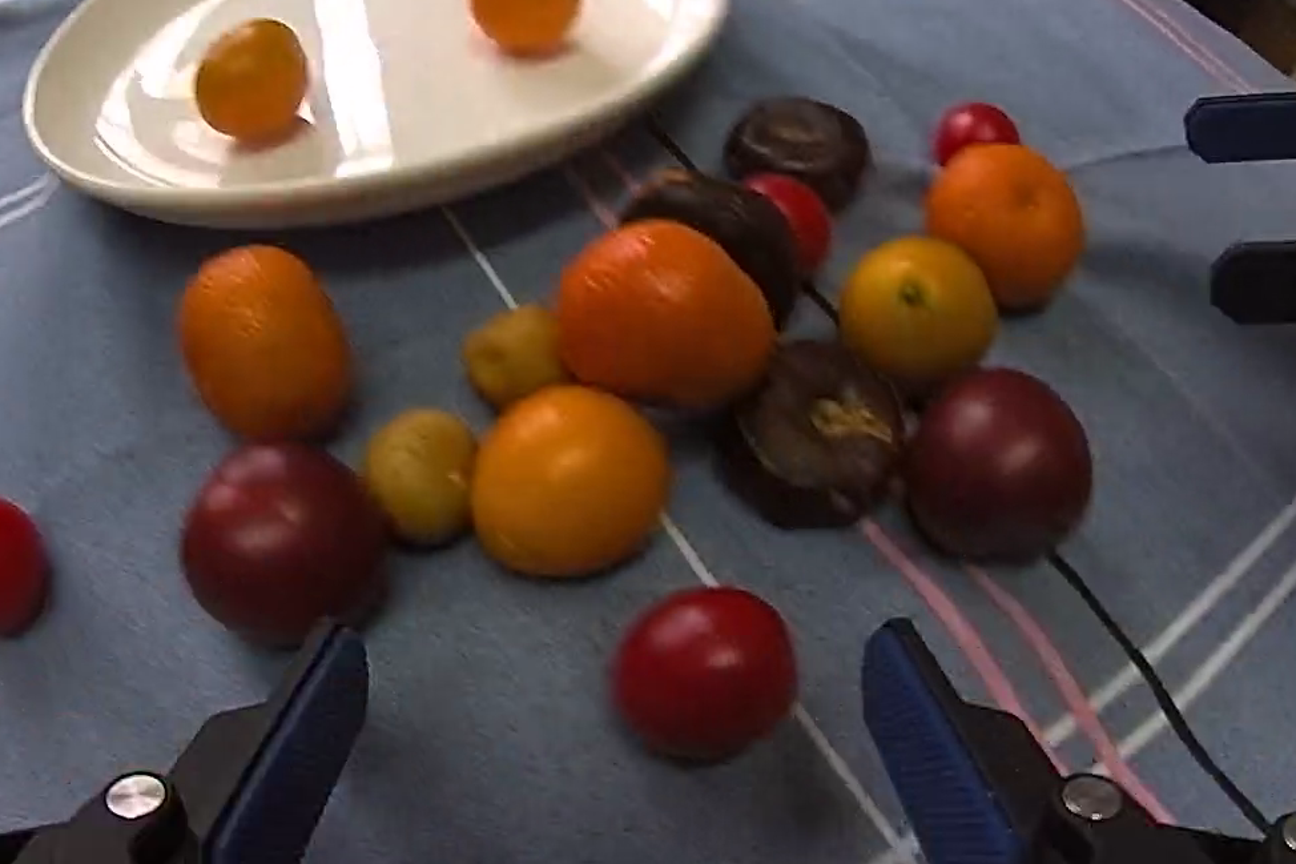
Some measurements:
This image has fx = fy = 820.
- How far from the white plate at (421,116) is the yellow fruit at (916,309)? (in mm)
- Looks like 166 mm.
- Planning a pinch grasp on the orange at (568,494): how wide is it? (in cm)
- Maybe 3.6 cm.
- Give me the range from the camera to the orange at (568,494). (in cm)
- It's roughly 14.8 cm from the lens.
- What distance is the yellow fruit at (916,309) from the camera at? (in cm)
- About 16.6 cm from the camera.
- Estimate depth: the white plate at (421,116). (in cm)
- Estimated at 24.4 cm.
